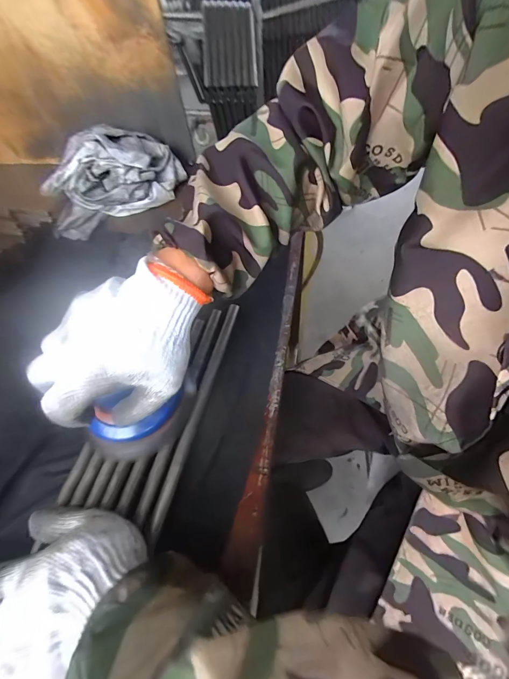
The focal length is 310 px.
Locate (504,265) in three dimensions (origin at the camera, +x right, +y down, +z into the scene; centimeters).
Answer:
(15.5, -4.6, 19.1)

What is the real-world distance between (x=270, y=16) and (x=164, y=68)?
1287 mm

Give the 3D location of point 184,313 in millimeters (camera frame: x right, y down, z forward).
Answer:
(-55, -21, 244)

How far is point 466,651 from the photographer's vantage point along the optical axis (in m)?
0.297

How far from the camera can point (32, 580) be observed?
21.8cm

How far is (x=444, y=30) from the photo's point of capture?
0.185 m

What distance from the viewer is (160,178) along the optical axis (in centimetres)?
54.5

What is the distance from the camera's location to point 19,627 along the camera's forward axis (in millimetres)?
206

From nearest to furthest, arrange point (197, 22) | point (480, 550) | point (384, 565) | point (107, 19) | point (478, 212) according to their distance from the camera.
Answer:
1. point (478, 212)
2. point (480, 550)
3. point (384, 565)
4. point (107, 19)
5. point (197, 22)

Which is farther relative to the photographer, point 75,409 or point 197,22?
point 197,22

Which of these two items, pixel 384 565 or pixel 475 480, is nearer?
pixel 475 480

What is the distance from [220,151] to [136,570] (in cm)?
31.0

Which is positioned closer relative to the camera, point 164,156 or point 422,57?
point 422,57

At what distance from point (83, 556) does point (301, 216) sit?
1.071 ft

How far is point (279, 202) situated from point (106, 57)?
0.479 meters

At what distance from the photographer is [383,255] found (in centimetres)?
130.9

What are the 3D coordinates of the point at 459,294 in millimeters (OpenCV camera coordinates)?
(142, -31, 212)

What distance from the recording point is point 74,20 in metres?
0.462

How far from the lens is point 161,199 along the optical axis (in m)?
0.539

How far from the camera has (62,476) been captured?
1.013ft

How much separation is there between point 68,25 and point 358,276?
1158 millimetres

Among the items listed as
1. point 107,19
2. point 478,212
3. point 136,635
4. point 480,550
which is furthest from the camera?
point 107,19

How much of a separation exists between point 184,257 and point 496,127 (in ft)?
0.674
